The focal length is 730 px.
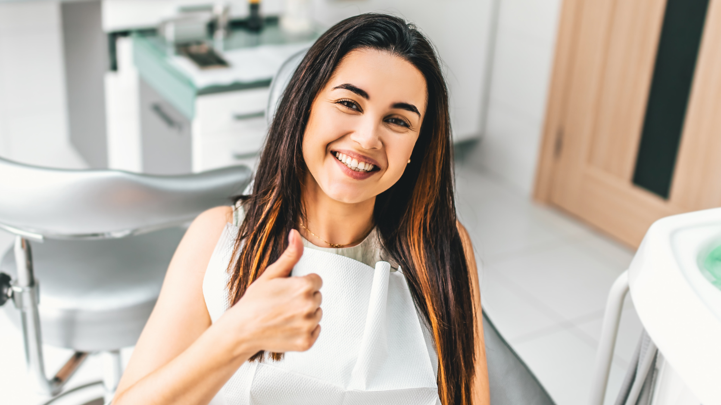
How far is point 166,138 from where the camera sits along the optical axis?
89.6 inches

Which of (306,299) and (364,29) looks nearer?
(306,299)

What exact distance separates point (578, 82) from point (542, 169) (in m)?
0.42

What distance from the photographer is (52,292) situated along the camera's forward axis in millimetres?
1340

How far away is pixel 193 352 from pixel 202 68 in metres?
1.36

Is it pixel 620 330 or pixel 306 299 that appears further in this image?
pixel 620 330

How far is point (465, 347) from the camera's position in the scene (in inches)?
43.3

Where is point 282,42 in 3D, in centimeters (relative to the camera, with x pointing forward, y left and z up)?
(237, 25, 52)

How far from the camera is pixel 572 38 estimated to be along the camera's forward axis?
9.39 ft

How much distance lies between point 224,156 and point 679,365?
1.49 meters

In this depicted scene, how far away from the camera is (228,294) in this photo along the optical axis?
1006 millimetres

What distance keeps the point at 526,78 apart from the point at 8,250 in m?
2.23

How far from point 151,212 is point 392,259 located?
41cm

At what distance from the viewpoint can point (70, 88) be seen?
2.84 meters

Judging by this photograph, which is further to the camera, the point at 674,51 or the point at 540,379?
the point at 674,51

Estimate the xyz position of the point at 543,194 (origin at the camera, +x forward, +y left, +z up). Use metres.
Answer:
(3.15, -0.78, 0.03)

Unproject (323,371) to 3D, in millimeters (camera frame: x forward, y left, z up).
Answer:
(1007, 50, -232)

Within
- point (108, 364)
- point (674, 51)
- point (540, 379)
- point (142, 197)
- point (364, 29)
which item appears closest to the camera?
point (364, 29)

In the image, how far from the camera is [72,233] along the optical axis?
1.19m

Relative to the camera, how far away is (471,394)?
1098 millimetres

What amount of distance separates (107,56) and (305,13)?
0.67m

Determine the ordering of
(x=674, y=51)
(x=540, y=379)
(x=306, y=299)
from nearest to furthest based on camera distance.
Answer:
(x=306, y=299) < (x=540, y=379) < (x=674, y=51)

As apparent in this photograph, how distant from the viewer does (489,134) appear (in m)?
3.37
